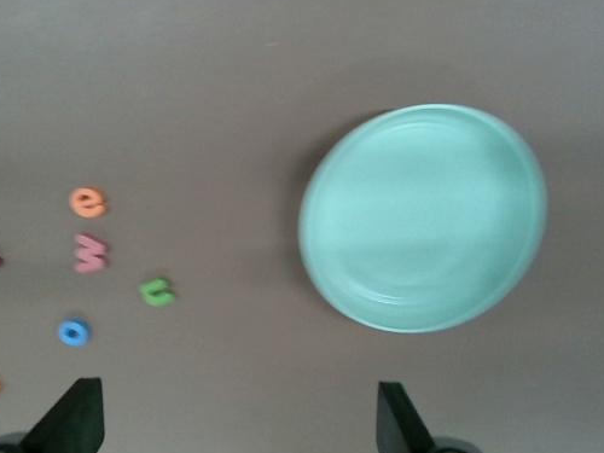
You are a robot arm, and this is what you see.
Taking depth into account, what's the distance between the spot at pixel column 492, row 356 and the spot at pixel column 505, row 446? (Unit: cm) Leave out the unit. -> 11.5
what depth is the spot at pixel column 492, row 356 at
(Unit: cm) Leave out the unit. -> 46.9
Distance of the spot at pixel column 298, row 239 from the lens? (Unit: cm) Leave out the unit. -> 41.3
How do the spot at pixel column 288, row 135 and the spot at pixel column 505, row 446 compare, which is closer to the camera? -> spot at pixel column 288, row 135
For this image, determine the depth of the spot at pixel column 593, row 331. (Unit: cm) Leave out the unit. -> 46.8
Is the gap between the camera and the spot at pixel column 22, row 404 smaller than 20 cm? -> no
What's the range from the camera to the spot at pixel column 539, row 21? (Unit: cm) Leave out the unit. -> 37.0
